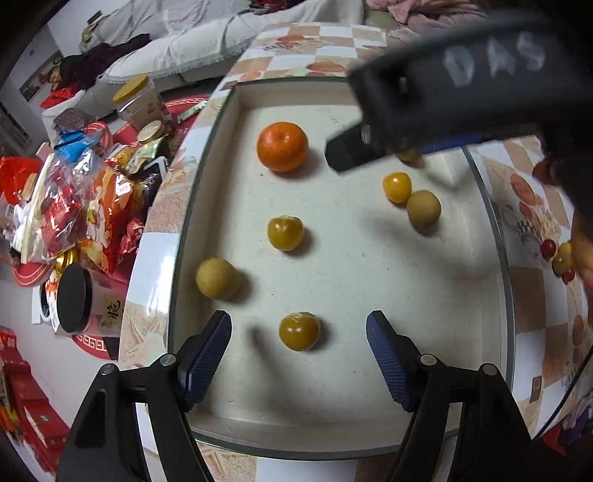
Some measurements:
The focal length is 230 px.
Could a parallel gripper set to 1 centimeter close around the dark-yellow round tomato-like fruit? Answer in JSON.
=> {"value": false}
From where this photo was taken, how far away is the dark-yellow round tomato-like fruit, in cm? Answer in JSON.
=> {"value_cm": 11.4}
